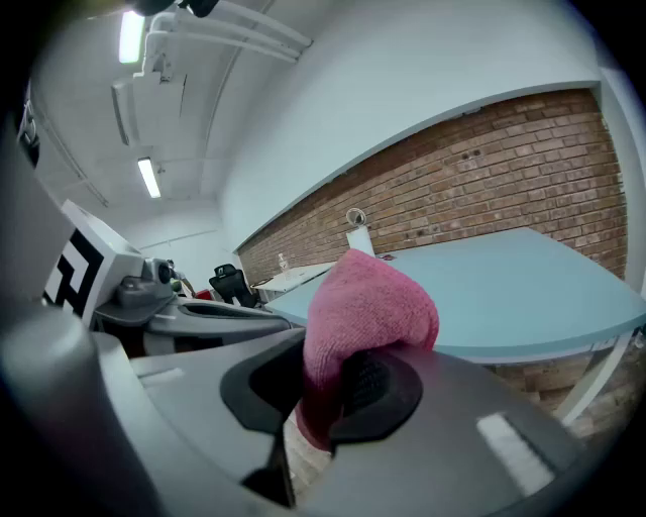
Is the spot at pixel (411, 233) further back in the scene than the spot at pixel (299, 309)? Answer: yes
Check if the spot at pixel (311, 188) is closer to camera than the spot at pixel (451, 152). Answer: no
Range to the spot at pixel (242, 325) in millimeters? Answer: about 85 mm
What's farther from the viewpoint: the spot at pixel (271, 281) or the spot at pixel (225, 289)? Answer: the spot at pixel (225, 289)
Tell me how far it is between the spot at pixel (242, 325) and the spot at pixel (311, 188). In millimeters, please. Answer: about 1304 mm
